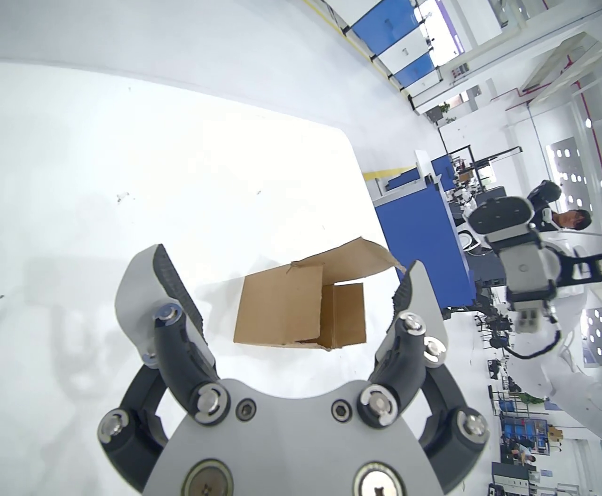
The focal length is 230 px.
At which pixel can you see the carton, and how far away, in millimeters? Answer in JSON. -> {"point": [282, 310], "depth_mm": 228}
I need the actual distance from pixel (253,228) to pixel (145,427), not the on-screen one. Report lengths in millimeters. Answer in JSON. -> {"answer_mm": 261}
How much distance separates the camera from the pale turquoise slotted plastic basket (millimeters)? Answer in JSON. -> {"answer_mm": null}
